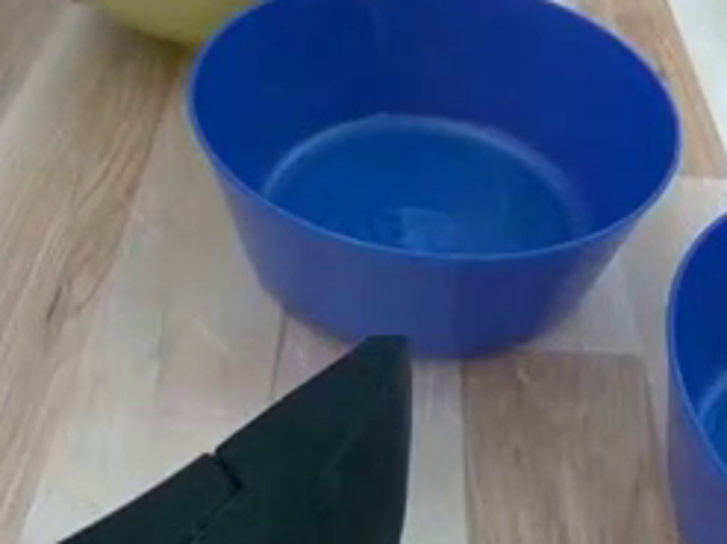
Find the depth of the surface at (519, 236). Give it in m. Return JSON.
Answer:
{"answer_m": 0.269}
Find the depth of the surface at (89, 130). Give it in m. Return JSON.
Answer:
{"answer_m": 0.297}
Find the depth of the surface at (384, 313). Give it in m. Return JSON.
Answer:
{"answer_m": 0.216}
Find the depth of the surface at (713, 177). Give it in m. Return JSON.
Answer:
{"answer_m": 0.293}
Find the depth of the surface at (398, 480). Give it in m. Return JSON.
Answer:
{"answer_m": 0.096}
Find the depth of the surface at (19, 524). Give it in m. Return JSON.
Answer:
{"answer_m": 0.204}
